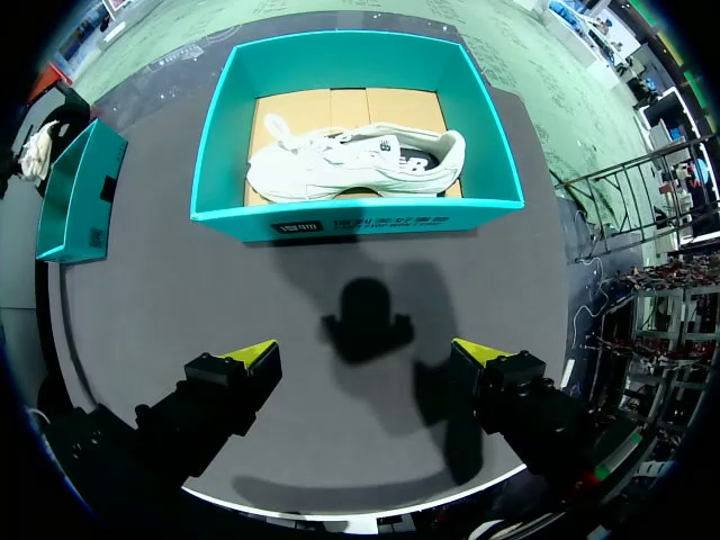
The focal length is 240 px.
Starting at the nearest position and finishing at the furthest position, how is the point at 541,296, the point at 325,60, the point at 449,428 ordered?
the point at 325,60
the point at 449,428
the point at 541,296

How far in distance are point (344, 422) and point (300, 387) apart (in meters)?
0.09

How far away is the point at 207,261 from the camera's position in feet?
1.06

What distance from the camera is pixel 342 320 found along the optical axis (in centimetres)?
33.5

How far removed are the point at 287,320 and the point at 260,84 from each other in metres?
0.41

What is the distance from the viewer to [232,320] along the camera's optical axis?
0.32 metres

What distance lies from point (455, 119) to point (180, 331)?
598 millimetres

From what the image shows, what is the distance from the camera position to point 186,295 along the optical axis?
31.4 cm

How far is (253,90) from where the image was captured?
12.64 inches

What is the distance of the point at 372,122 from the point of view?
361 millimetres

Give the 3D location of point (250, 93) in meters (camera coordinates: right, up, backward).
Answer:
(-0.202, 0.291, -0.309)

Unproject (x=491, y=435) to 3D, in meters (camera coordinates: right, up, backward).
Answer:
(0.258, -0.363, -0.337)

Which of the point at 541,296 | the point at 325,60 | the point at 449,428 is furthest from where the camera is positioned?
the point at 541,296

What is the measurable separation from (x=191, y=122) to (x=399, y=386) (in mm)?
643

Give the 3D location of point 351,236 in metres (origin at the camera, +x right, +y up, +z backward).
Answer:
(-0.020, 0.033, -0.347)

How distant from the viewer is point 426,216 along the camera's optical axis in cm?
26.2

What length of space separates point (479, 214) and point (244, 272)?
0.33 m

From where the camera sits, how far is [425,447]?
12.80 inches

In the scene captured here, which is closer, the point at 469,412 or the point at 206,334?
the point at 206,334

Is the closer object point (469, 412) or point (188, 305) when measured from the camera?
point (188, 305)

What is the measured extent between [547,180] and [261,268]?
59.9 centimetres

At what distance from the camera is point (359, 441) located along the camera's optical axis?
12.49 inches
